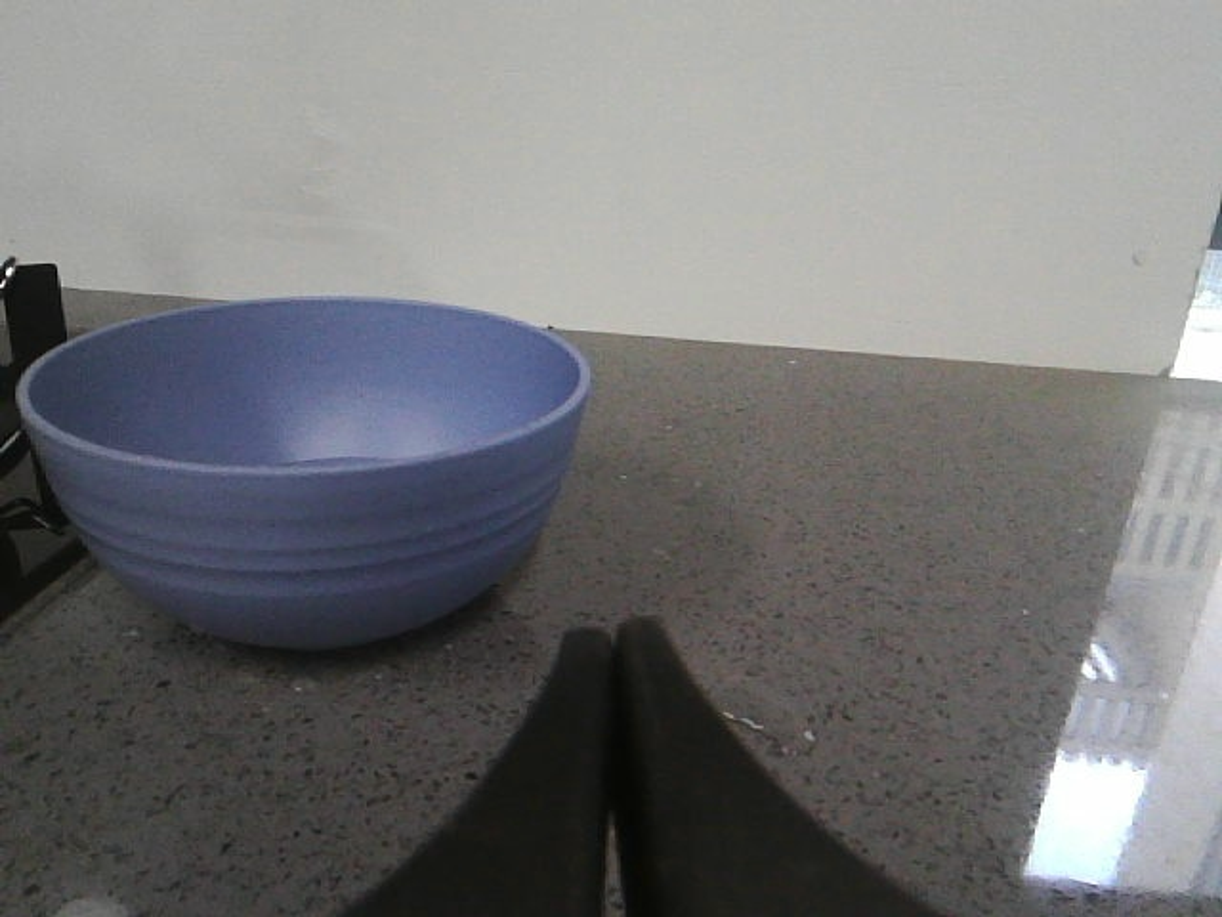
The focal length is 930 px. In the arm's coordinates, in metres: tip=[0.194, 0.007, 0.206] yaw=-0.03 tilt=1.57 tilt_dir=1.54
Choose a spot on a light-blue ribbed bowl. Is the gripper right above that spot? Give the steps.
Light-blue ribbed bowl: at (298, 472)
Where the gripper would land: below the picture
Offset right in the picture ≈ -0.067 m
Offset up in the picture ≈ 0.084 m
Picture right, in the arm's axes = (cos(yaw), sin(yaw)) = (cos(-0.03), sin(-0.03)) = (1.000, -0.030)
Picture up, in the arm's axes = (-sin(yaw), cos(yaw)) = (0.030, 1.000)
Move = offset right × picture right + offset up × picture up = -0.067 × (1.000, -0.030) + 0.084 × (0.030, 1.000) = (-0.064, 0.086) m
Target = tip + move = (0.194, 0.007) + (-0.064, 0.086) = (0.130, 0.093) m
Length of the move = √((-0.064)² + 0.086²) = 0.107 m
Lined up (within 0.02 m)? 0.107 ≥ 0.02, so no
